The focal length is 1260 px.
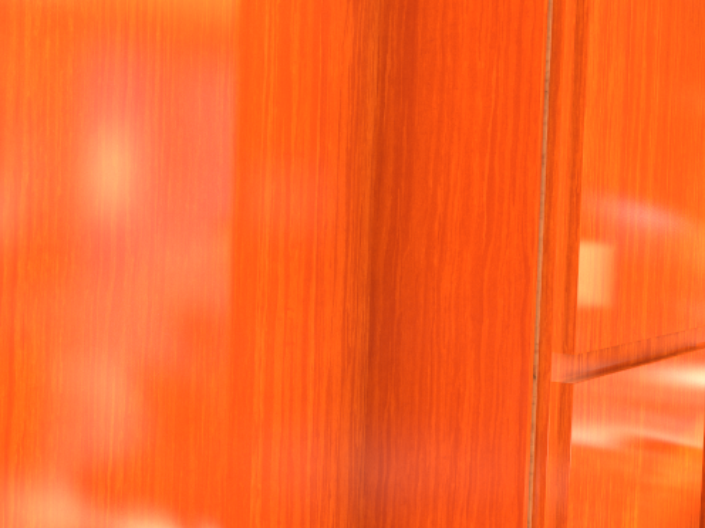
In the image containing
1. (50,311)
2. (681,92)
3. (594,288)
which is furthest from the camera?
(681,92)

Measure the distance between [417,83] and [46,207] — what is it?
31.9 inches

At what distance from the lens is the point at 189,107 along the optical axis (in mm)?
1847

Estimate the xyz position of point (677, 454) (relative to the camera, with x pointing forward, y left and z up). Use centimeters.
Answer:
(264, -69, -41)

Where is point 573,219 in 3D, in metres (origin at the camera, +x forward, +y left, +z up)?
(2.14, -0.38, 0.08)

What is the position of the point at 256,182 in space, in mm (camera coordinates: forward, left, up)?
(1988, 150, 128)

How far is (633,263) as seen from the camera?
236 cm

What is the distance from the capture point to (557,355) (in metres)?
2.14

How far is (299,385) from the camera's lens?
2115mm

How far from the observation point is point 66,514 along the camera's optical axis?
169cm

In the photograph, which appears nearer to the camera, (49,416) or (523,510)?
(49,416)

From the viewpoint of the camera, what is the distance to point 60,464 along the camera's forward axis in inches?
66.0

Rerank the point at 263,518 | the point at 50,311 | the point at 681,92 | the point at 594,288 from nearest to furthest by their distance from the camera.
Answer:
the point at 50,311
the point at 263,518
the point at 594,288
the point at 681,92

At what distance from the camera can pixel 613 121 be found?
223 centimetres

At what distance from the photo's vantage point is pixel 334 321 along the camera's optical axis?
219 cm

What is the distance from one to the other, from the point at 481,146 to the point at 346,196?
251mm

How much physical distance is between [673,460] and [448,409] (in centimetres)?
67

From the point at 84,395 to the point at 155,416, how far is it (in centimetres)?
15

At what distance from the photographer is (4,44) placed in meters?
1.56

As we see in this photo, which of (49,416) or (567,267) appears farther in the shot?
(567,267)

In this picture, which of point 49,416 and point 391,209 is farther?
point 391,209

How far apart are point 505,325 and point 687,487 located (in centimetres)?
84

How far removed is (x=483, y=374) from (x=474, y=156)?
375 mm
